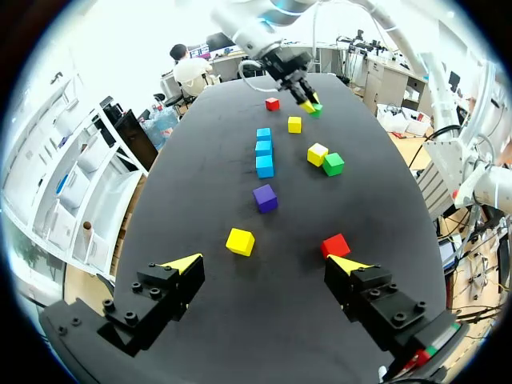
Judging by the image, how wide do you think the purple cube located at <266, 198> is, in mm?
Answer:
about 31 mm
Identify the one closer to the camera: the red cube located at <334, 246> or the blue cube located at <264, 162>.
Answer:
the red cube
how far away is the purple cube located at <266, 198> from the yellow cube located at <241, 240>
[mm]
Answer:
about 77 mm
